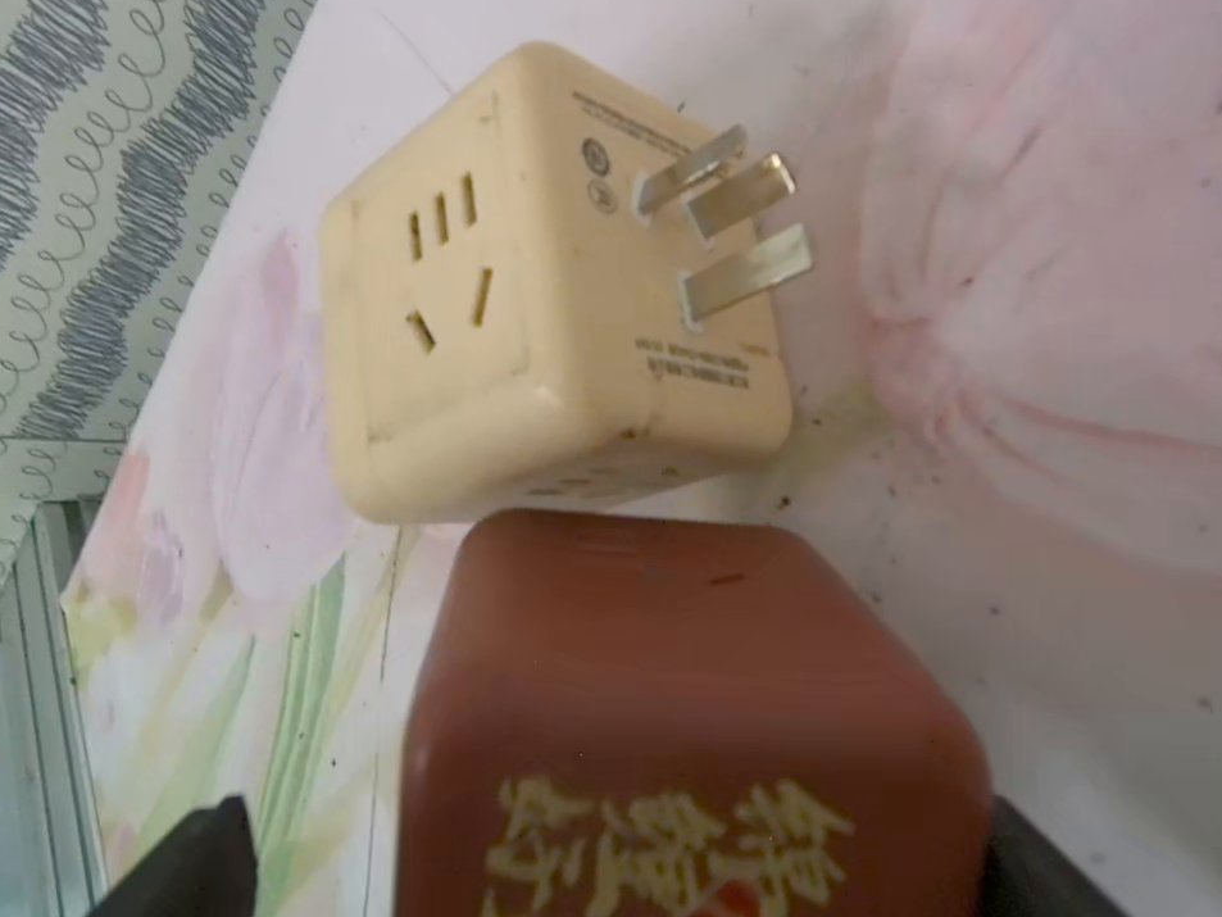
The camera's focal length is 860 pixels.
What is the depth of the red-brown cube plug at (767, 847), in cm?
7.5
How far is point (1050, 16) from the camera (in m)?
0.13
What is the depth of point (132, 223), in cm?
35.8
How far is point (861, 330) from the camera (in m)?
0.14
